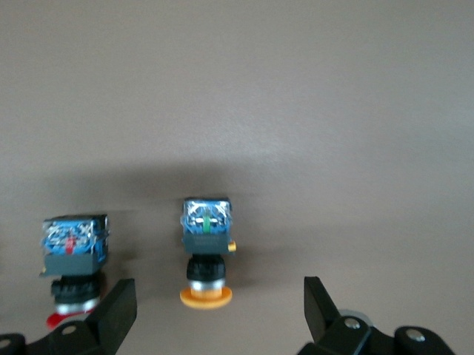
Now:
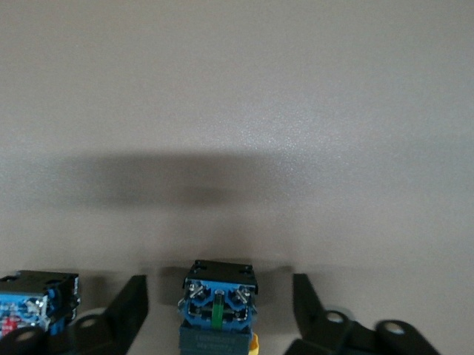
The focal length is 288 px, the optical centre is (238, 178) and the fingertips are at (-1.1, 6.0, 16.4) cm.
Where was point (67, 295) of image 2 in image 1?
[103, 225]
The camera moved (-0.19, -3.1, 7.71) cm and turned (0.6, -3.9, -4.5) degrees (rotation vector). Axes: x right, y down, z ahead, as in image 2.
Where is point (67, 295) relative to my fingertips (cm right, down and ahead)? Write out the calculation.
In image 1: (103, 225)
Lens distortion: small
Corrected for the turn = (103, 225) rotated by (-0.6, 3.9, 4.5) degrees = (123, 217)
Parallax in y = 217 − 295 = -78 px
Pixels from centre = 217 − 178 = 39 px
Depth = (focal length × move down − pixels from centre × move ahead) / parallax = (288 × (-3.1) − 39 × 7.71) / (-78) = (-892.8 − 300.69) / (-78) = -1193.49 / (-78) = 15.3 cm
Right of the camera ≈ -9.3 cm
Down from the camera ≈ 6.3 cm
From the fingertips = (right, down, depth) − fingertips = (-9.3, 6.3, 15.3) − (-1.1, 6.0, 16.4) = (-8.2, 0.3, -1.1) cm
Between the fingers? no
